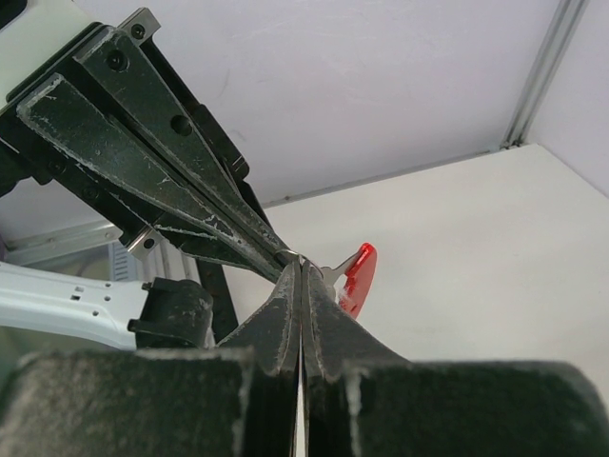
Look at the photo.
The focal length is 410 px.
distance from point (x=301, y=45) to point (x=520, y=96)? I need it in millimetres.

506 mm

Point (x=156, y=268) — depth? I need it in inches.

24.7 in

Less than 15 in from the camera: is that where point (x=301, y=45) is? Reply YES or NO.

NO

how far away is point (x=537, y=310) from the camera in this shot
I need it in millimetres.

586 mm

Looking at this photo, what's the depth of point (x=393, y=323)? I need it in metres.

0.573 m

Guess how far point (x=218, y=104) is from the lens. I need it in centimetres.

63.3 cm

